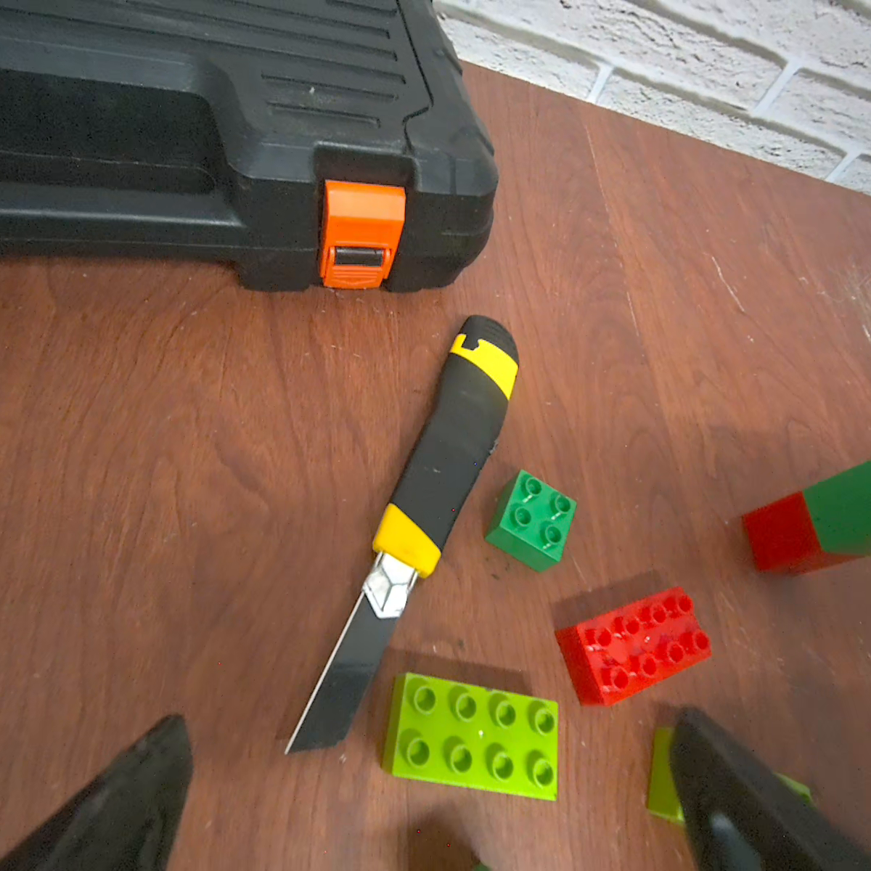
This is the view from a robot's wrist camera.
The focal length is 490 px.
Q: what is distance of the yellow-black utility knife at x=439, y=482 to the camera
Answer in a sentence.
A: The depth of the yellow-black utility knife at x=439, y=482 is 22.3 cm.
Q: Pick the nearer of the lime oblong brick at x=472, y=734 and the red oblong brick at x=634, y=646. Answer in a sentence.
A: Of the lime oblong brick at x=472, y=734 and the red oblong brick at x=634, y=646, the shallower in depth is the lime oblong brick.
Q: With the gripper opened to 5 cm, will the dark green square brick at x=533, y=520 fit between the fingers? (yes/no)
A: Yes
Q: Please estimate the real-world length of the lime oblong brick at x=472, y=734, taking its longest visible dimension. Answer in a sentence.
A: The object referred to as the lime oblong brick at x=472, y=734 is roughly 6.6 cm long.
